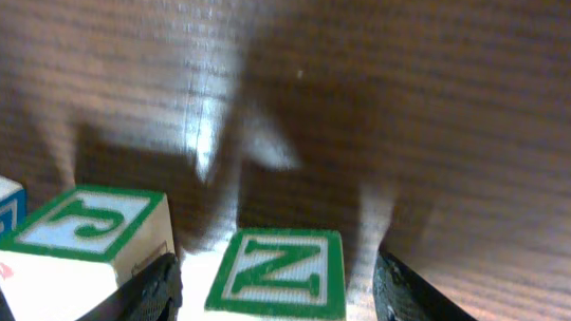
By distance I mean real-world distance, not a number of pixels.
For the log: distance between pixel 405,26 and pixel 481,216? About 5.0 cm, straight-line.
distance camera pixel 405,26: The camera is 7.1 cm from pixel 405,26.
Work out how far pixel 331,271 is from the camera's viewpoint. The camera is 7.8 cm from pixel 331,271.
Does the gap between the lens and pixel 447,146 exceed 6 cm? yes
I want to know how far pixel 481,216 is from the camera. About 8.6 cm from the camera.
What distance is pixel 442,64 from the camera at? It's roughly 7.3 cm from the lens.
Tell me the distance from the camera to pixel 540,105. Maybe 7.4 cm.
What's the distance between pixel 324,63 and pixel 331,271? Looks like 4.6 cm.
